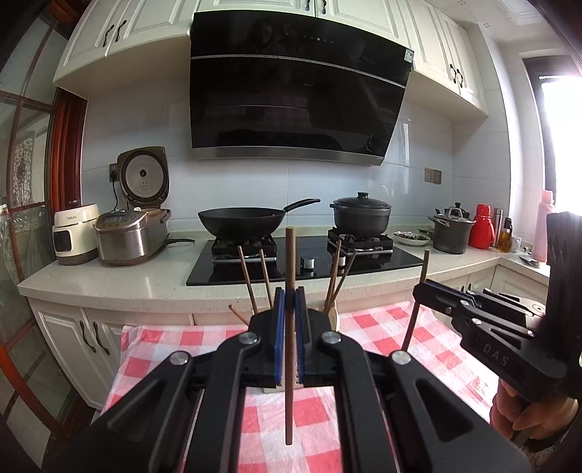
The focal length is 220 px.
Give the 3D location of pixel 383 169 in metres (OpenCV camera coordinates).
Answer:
(0.526, -0.397, 1.148)

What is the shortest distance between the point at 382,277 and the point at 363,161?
2.103ft

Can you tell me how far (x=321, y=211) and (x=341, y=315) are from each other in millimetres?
646

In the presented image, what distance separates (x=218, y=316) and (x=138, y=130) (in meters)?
0.969

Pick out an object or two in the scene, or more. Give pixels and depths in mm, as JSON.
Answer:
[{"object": "pale countertop", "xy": [127, 280], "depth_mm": 534}]

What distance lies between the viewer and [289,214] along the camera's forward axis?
3.604 ft

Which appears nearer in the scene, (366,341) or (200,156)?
(366,341)

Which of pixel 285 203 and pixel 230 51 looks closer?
pixel 230 51

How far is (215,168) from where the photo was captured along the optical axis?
96.5 cm

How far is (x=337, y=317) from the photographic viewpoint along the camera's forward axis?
367 millimetres

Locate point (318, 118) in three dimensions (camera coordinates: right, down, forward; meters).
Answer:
(0.116, -0.501, 0.834)

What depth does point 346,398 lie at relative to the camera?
50 mm

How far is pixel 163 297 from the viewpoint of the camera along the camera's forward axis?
1.540 feet

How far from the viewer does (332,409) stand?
0.293 m

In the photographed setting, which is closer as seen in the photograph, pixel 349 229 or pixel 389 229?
pixel 349 229

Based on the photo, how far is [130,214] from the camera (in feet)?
2.010

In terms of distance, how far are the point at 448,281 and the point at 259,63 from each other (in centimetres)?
106.6

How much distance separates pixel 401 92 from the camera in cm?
76.1
